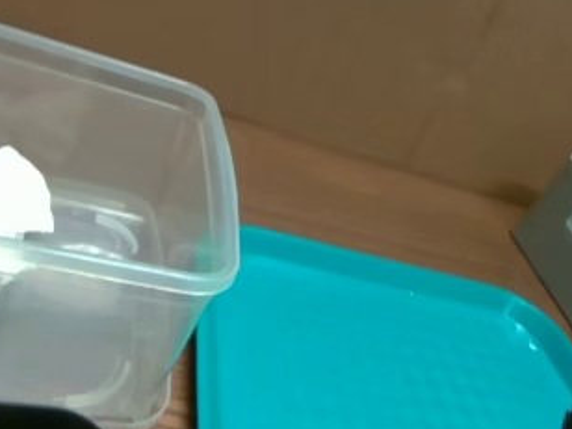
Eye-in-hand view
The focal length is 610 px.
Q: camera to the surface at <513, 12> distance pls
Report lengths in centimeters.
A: approximately 59.2 cm
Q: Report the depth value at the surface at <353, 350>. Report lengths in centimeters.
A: approximately 38.8 cm
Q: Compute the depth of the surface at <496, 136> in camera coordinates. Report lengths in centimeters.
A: approximately 67.2 cm
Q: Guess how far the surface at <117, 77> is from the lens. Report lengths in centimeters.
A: approximately 34.6 cm
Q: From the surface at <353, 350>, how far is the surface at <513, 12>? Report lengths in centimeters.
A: approximately 39.5 cm
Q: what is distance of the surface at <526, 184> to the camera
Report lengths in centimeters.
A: approximately 71.8 cm
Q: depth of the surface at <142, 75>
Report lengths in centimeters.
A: approximately 35.0 cm
